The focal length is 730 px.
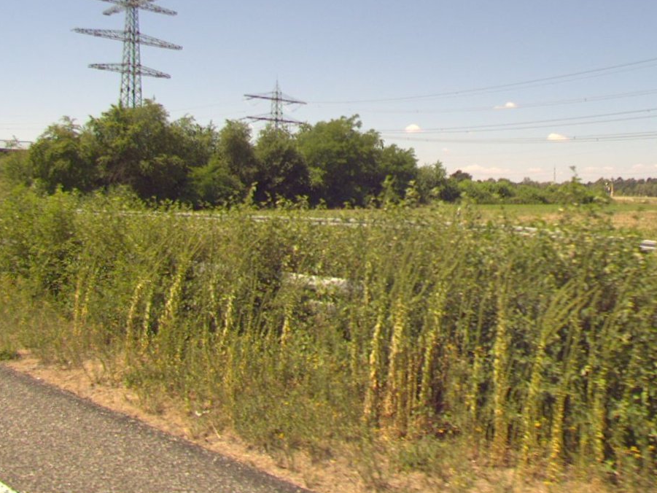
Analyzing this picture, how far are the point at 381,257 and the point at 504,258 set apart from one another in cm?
152

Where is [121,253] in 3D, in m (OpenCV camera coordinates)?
(-2.14, 0.05, 7.98)

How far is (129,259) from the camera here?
7.65 metres

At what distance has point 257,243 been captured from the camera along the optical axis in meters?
6.19

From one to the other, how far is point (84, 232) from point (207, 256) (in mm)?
2739

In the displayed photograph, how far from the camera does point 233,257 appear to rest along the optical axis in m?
7.06

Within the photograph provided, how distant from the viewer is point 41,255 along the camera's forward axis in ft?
30.6

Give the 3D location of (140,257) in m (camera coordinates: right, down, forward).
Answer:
(-1.85, 0.08, 7.56)

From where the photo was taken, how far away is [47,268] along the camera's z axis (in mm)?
8676

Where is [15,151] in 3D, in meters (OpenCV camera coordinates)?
(-32.80, -10.02, 80.59)

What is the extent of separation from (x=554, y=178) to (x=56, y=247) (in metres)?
6.21

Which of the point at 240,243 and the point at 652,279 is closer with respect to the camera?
the point at 652,279

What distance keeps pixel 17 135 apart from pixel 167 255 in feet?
246

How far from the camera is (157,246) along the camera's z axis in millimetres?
7131

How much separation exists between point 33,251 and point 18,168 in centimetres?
7800

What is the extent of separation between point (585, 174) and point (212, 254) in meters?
3.85

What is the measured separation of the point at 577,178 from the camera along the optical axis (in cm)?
435

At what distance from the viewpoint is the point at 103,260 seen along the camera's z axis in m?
8.24

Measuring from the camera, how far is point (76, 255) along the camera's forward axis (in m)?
8.18
